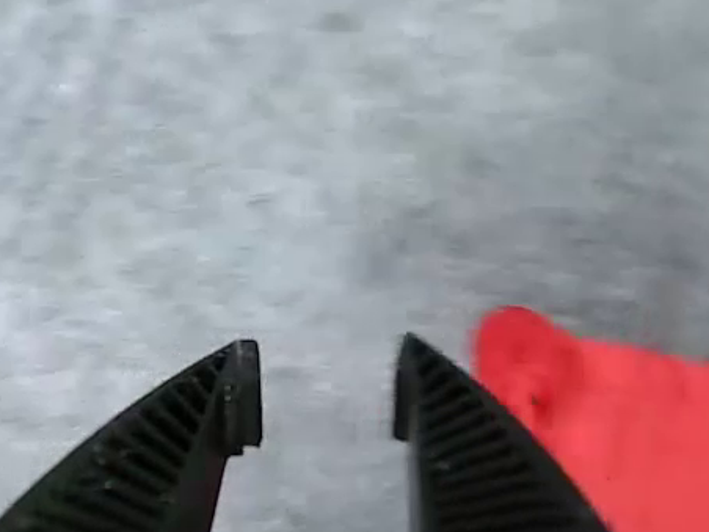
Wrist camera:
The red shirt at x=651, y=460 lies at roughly 0.173 metres from the camera.
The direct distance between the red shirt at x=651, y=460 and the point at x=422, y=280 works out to 0.066 metres.
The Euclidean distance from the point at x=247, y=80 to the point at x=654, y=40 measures 0.096 metres.
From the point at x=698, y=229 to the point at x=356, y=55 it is 0.098 metres.
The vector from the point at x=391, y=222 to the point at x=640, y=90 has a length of 0.067 metres.
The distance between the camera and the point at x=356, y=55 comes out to 0.164 metres.
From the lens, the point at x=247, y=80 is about 0.161 metres away.
